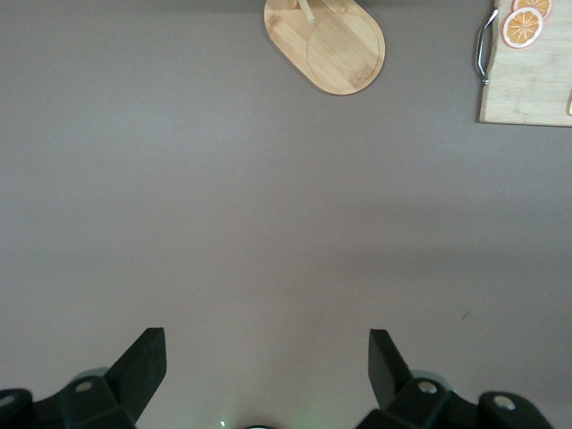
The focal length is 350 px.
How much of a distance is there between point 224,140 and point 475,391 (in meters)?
0.672

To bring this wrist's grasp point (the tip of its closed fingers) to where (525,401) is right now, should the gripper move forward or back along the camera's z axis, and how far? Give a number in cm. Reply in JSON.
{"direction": "back", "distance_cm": 6.7}

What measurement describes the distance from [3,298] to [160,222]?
35.7 centimetres

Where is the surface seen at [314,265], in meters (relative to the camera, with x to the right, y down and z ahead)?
(0.047, 0.088, 0.638)

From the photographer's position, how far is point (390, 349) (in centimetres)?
12.8

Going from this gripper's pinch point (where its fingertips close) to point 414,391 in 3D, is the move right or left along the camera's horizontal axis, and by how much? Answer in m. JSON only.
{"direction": "right", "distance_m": 0.048}

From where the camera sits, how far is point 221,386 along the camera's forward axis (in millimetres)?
685

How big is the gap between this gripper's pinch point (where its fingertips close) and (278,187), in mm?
469

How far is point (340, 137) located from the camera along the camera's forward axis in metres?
0.600

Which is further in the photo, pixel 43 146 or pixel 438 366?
pixel 438 366

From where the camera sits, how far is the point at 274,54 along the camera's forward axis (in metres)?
0.582

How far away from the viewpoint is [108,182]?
24.68 inches

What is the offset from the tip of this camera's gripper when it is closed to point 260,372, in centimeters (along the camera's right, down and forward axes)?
(-4.5, 24.0, 51.2)

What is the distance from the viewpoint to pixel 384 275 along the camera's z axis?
63.7 centimetres

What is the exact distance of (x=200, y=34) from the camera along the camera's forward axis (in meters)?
0.581

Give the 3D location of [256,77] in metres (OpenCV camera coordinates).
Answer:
(-0.056, -0.240, 0.589)

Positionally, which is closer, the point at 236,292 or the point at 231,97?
the point at 231,97

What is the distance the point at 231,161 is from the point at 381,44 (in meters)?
0.316

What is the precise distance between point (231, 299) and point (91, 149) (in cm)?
37.3

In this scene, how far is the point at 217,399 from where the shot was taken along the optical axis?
2.264ft

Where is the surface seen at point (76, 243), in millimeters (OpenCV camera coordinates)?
(-400, 48, 648)

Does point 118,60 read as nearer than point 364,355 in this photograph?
Yes

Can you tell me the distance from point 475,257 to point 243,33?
1.860ft

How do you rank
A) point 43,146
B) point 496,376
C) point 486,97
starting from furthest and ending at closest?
point 496,376 → point 43,146 → point 486,97

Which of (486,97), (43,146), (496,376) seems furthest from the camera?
(496,376)

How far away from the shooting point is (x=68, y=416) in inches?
3.66

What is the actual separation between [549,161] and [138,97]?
72.1 centimetres
